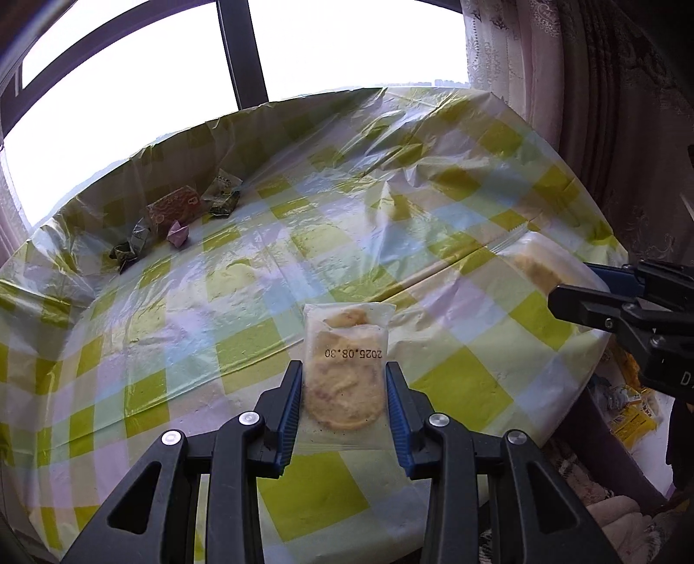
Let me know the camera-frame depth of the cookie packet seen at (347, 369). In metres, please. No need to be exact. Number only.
0.11
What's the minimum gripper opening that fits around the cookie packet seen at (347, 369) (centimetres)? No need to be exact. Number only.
3
